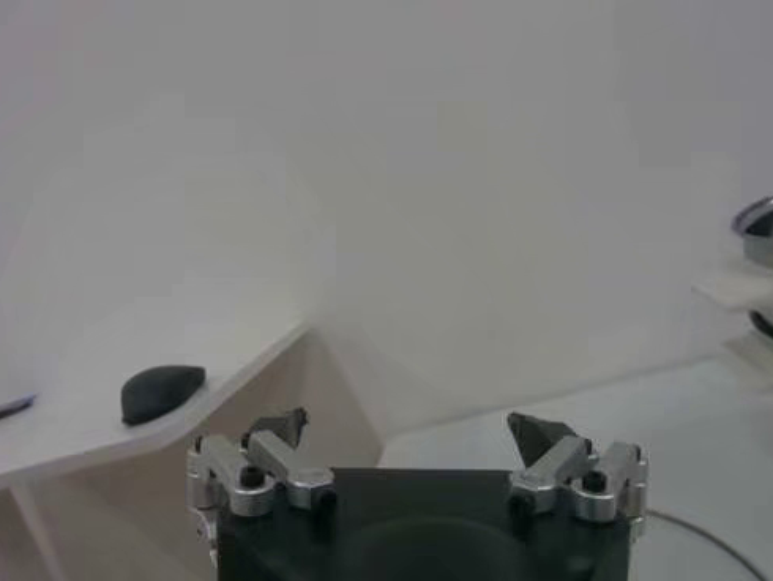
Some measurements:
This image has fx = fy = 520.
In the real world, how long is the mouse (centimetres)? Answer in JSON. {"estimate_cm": 8.7}
